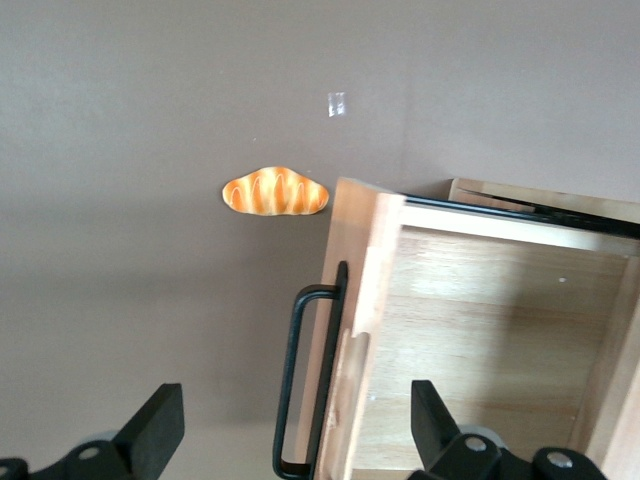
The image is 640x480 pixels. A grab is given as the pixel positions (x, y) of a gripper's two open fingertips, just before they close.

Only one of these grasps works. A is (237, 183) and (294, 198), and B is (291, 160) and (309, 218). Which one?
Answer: B

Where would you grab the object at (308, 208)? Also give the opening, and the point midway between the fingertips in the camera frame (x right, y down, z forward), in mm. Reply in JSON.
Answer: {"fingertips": [[276, 159], [277, 221]], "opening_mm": 81, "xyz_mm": [-61, -72, 512]}

